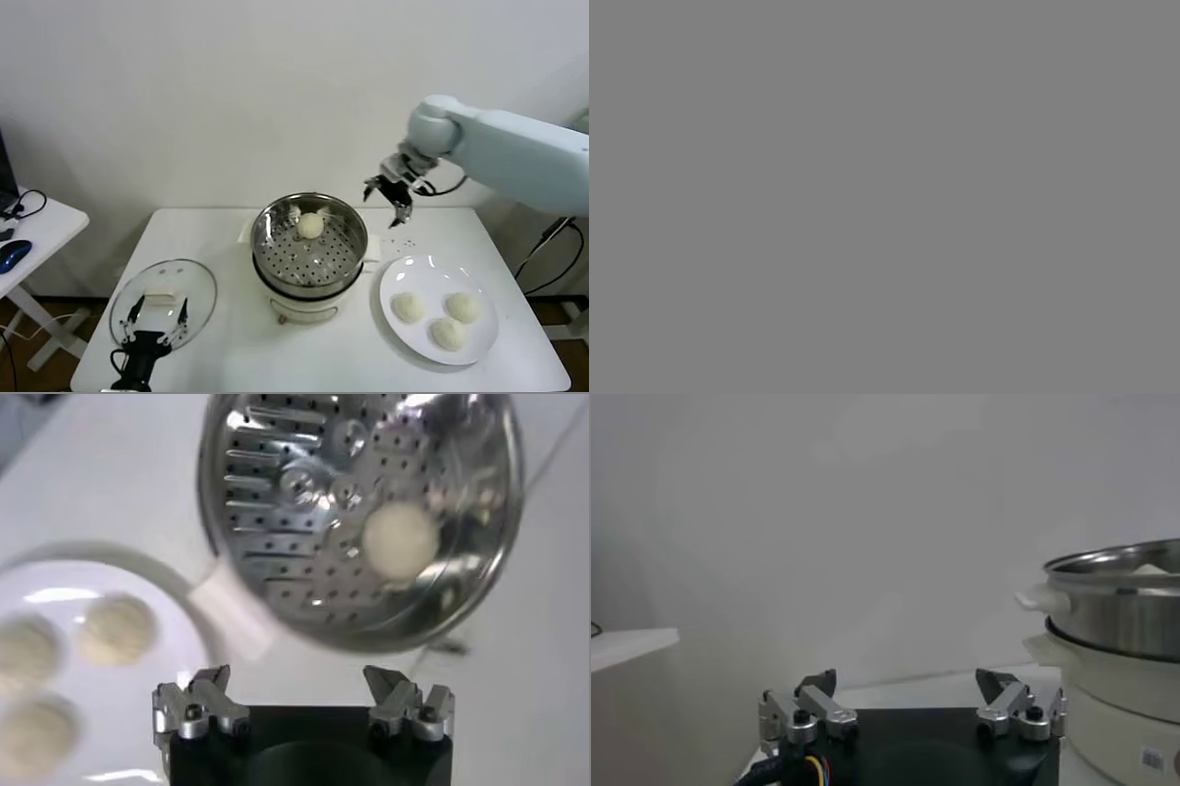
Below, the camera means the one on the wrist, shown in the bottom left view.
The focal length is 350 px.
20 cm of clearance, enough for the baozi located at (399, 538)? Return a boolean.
true

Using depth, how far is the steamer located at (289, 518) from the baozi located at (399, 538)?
10.9 cm

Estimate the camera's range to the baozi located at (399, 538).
34.4 cm

